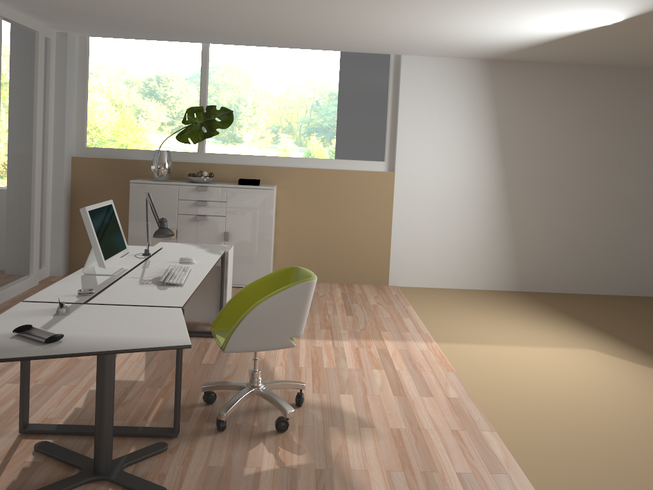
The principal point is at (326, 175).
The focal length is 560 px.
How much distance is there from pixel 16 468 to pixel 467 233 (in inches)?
196

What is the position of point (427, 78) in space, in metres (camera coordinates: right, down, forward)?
(1.14, -1.10, 6.34)

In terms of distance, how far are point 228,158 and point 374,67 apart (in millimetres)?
1960

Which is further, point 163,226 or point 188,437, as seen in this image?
point 163,226

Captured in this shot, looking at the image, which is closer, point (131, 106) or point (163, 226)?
point (163, 226)

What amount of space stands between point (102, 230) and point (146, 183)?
2583 millimetres

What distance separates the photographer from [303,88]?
6402mm

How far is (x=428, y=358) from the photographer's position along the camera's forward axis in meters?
4.21

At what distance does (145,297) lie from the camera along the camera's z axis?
118 inches

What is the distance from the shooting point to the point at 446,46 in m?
5.71

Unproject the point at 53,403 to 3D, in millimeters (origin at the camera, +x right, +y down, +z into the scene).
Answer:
(-1564, 1307, 3220)

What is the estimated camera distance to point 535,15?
4.28 metres

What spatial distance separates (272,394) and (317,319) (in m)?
1.93

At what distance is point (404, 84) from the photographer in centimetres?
633

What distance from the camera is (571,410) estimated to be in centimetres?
347

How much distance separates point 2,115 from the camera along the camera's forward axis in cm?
494

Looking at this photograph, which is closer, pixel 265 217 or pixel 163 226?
pixel 163 226

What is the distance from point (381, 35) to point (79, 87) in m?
3.45

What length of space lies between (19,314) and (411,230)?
4505 millimetres

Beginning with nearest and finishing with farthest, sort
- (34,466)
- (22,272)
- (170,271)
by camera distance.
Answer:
1. (34,466)
2. (170,271)
3. (22,272)

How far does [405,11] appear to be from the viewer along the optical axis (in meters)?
4.36

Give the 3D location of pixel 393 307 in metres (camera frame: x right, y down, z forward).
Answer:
(0.66, 1.30, 5.56)

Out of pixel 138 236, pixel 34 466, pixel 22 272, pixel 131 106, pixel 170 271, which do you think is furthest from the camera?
pixel 131 106
